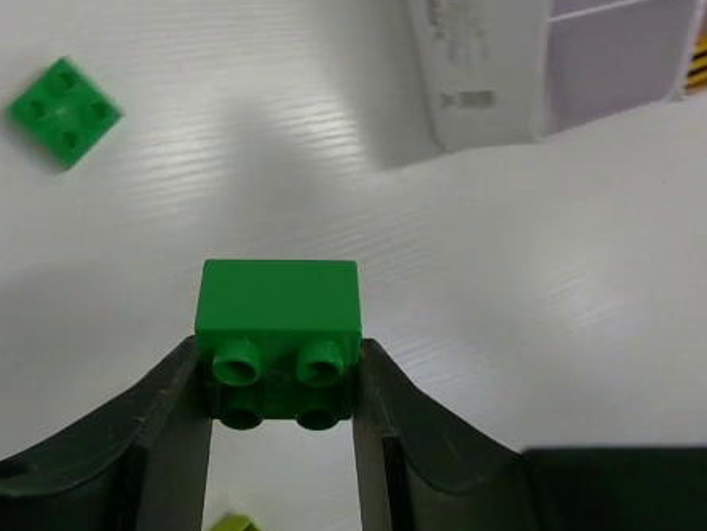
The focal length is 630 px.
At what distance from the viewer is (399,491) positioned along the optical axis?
0.073 metres

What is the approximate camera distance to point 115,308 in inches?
10.59

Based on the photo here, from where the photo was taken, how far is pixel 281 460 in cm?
31.2

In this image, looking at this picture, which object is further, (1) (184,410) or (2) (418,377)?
(2) (418,377)

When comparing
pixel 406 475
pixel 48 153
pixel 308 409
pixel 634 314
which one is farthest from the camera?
pixel 634 314

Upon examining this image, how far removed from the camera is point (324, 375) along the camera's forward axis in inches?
4.72

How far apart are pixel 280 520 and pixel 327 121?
0.664 ft

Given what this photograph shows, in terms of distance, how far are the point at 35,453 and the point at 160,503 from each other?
2.0 centimetres

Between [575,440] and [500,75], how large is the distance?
24.3 cm

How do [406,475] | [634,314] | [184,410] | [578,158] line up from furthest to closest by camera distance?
[634,314]
[578,158]
[184,410]
[406,475]

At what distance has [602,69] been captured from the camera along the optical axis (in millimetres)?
340

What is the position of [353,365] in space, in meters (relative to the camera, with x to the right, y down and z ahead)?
(0.000, 0.020, 0.122)

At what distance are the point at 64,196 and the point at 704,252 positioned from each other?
0.410 metres

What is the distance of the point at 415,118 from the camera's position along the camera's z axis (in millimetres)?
331

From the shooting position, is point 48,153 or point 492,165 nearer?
point 48,153

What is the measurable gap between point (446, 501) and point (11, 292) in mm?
249

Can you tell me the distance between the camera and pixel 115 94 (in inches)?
10.32

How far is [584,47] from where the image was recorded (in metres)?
0.342

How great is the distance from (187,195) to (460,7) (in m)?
0.150

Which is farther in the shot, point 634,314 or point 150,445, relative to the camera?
point 634,314

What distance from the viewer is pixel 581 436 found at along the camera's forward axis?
0.406 metres

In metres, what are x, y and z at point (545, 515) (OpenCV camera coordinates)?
(0.011, 0.015, 0.038)

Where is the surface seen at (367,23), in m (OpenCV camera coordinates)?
(0.007, -0.121, 0.314)
